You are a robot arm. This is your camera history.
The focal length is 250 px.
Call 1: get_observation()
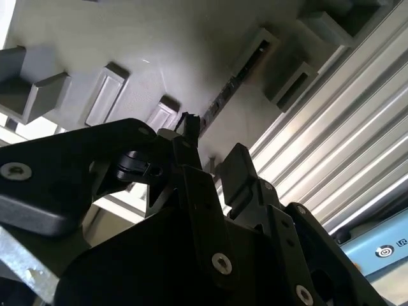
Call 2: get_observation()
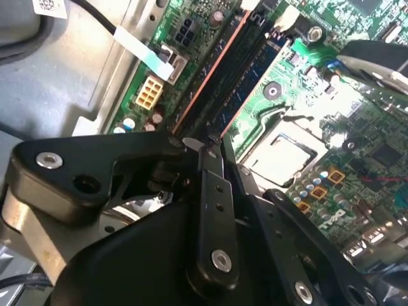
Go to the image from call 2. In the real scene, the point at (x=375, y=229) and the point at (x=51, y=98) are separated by 28.8cm, point to point.
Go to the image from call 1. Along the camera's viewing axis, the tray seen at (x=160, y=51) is 18.8cm out.
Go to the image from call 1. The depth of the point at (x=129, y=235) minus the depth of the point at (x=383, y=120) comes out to -15.2cm.
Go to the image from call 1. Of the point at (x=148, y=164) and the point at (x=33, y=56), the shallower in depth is the point at (x=148, y=164).
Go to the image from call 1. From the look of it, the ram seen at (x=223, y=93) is 19.6cm from the camera.
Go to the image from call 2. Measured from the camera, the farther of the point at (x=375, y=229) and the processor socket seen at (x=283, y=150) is the point at (x=375, y=229).
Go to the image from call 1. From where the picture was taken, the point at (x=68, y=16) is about 17.8cm away.
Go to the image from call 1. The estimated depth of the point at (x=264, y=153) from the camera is 23.8cm.
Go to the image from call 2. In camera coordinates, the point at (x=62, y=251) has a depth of 6.0cm.
